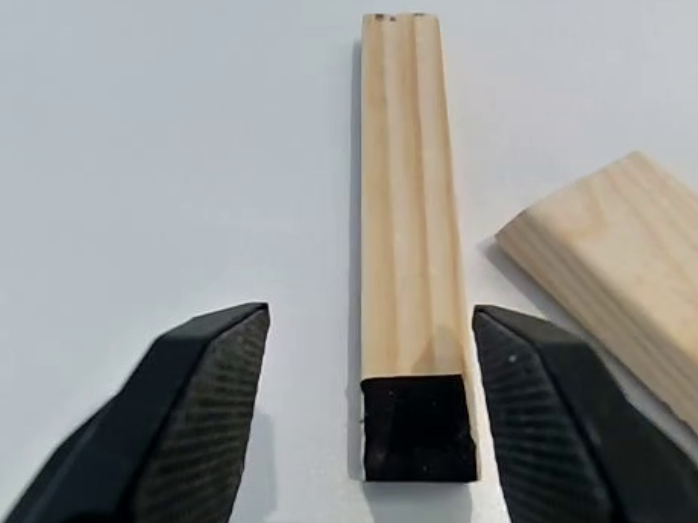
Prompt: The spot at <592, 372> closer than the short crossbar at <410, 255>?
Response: yep

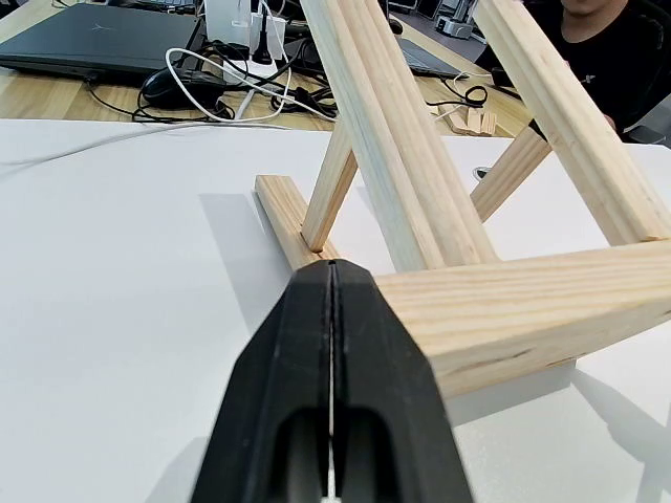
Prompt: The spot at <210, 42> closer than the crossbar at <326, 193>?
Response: nope

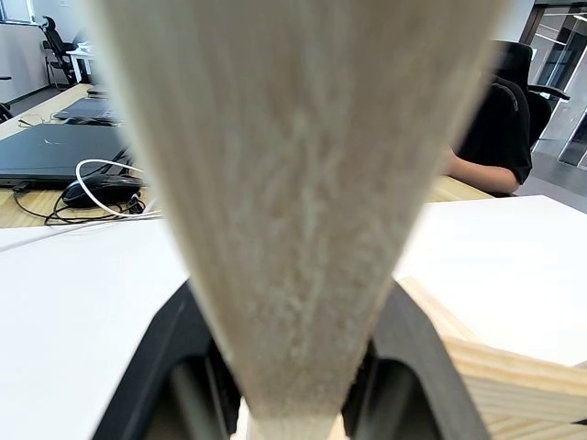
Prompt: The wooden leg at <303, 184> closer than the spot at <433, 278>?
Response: yep

